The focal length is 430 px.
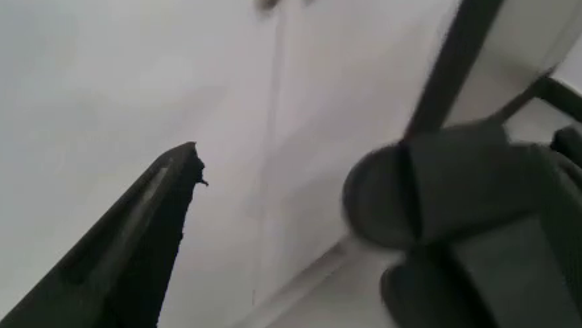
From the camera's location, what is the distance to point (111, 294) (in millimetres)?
79

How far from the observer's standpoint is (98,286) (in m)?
0.079

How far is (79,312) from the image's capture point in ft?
0.243

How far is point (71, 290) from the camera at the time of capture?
0.079m

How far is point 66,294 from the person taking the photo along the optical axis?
7.8 centimetres
